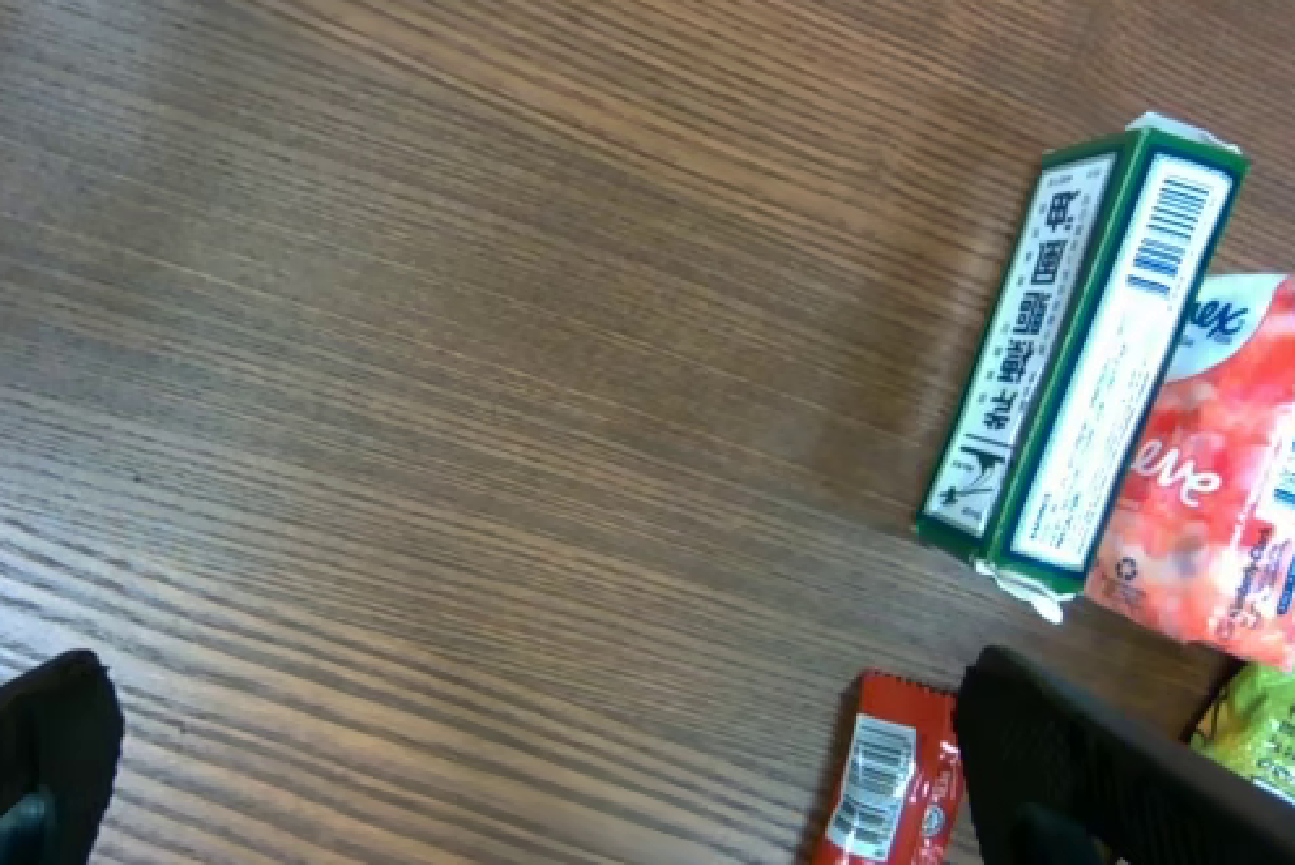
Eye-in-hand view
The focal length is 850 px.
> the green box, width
Approximately 1.4 in.
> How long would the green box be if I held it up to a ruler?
Approximately 3.8 in.
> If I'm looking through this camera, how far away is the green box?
Approximately 6.5 in.
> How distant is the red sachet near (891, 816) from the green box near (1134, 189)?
Approximately 5.9 in.
